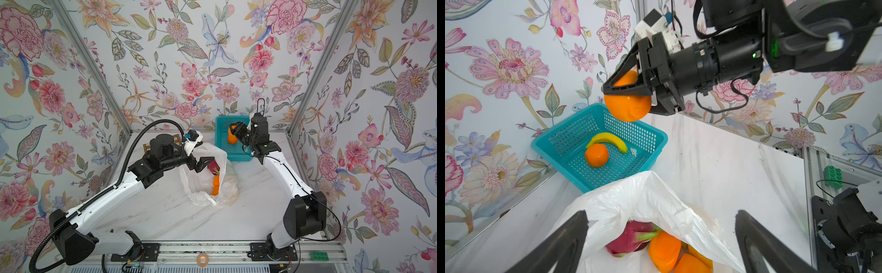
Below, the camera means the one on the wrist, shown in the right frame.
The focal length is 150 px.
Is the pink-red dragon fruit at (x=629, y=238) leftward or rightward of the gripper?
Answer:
Left.
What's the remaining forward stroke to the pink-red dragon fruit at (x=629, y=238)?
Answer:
12.7 centimetres.
